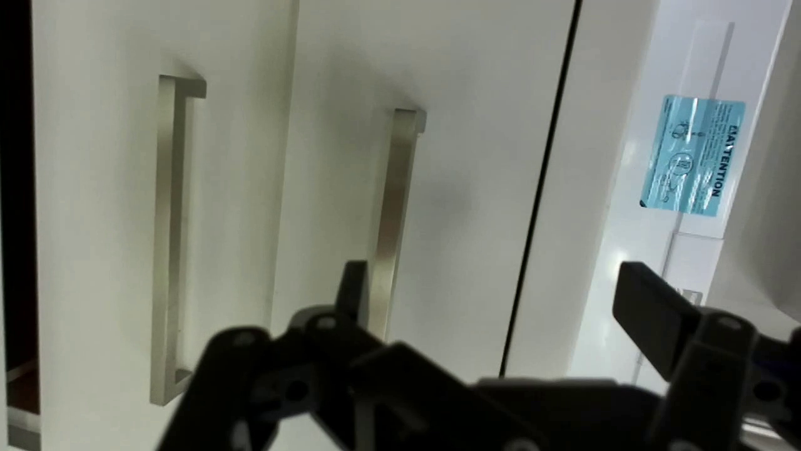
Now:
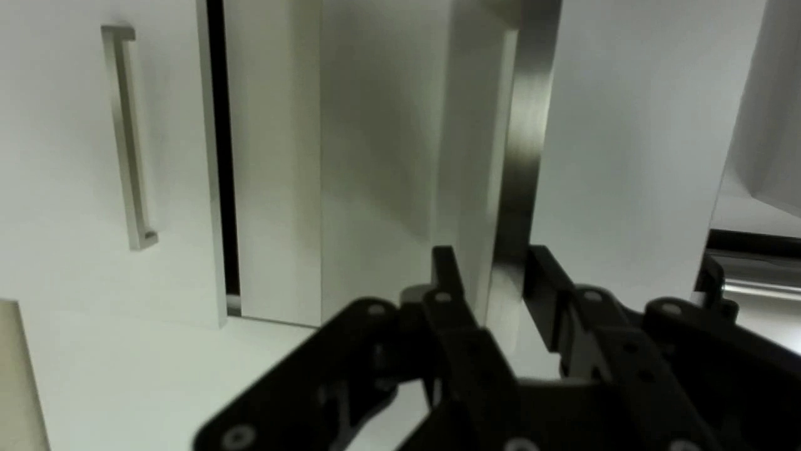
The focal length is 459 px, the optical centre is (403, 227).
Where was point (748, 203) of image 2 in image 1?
[771, 314]
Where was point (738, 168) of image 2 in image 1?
[758, 272]
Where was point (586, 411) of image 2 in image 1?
on the gripper
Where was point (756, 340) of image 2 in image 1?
on the gripper
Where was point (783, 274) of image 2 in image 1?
out of view
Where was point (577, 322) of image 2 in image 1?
on the gripper
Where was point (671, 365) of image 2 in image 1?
on the gripper
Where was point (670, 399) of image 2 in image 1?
on the gripper
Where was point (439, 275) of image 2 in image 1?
on the gripper
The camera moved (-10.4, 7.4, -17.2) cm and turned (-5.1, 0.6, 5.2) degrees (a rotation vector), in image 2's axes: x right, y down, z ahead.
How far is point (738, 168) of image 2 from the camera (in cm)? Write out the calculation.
Same point in image 1: (758, 272)
Lens distortion: small
Without the rotation = (758, 272) rotated by (5.1, -0.6, -5.2) degrees = (751, 199)
Parallax in y = 199 - 168 = 31 px
Pixels from centre = 199 - 227 = -28 px
Depth = (focal length · move down - pixels from centre · move ahead) / parallax = (459 · 7.4 - (-28) · (-17.2)) / 31 = (3396.6 - 481.6) / 31 = 2915 / 31 = 94.0 cm
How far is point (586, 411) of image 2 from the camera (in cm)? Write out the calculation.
Same point in image 1: it moves with the camera, so can't triangulate
Depth by eye ≈ 8.8 cm
